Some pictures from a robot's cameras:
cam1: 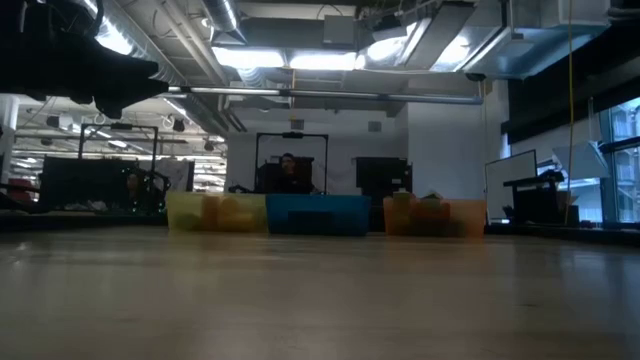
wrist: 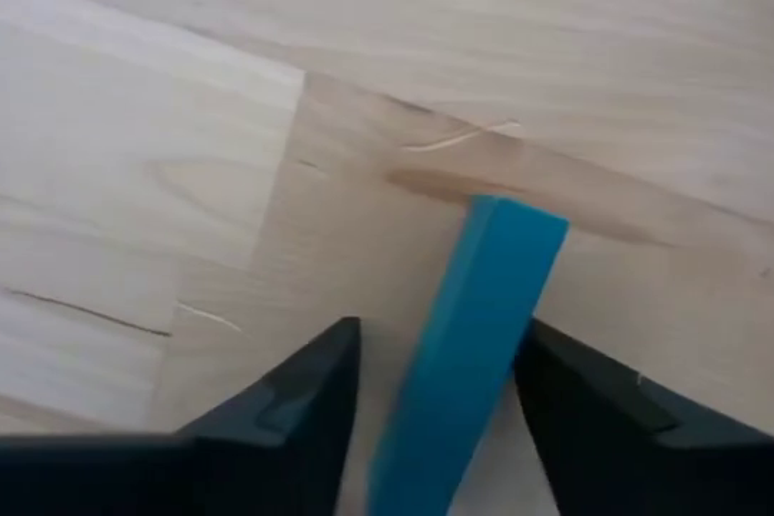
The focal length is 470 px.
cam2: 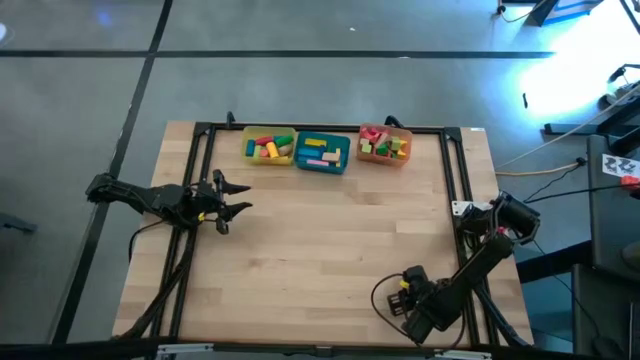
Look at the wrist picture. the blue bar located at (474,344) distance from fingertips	23mm
